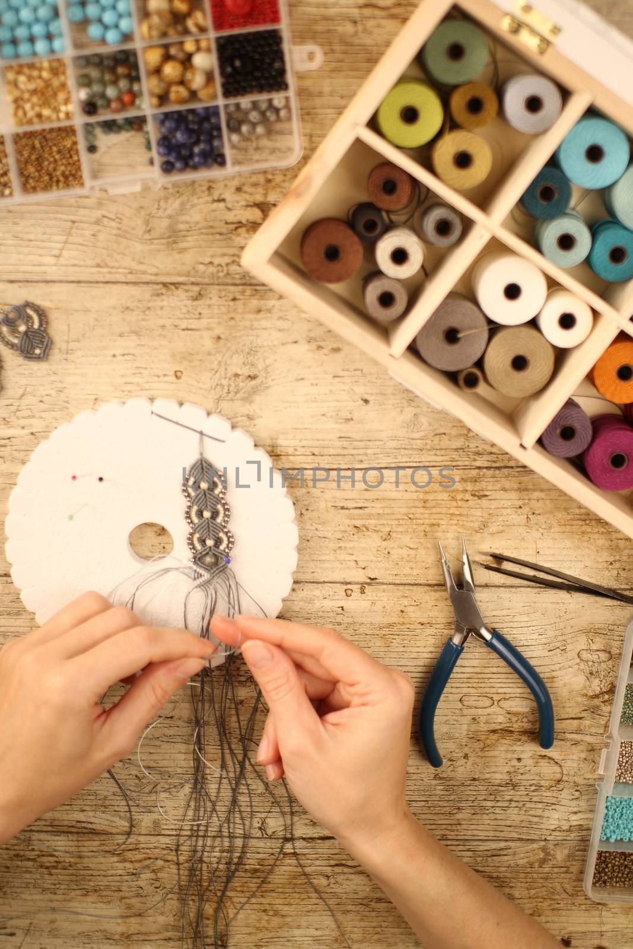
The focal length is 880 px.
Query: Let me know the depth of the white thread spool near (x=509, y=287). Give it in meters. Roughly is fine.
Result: 0.43 meters
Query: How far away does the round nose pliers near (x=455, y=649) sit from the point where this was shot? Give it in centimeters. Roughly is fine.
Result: 48 centimeters
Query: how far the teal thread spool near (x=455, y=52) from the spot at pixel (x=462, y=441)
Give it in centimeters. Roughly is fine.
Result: 19 centimeters
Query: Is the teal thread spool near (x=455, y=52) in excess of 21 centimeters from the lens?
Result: Yes
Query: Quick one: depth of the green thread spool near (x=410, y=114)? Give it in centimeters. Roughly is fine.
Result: 40 centimeters
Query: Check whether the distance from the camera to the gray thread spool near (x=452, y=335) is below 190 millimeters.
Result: No
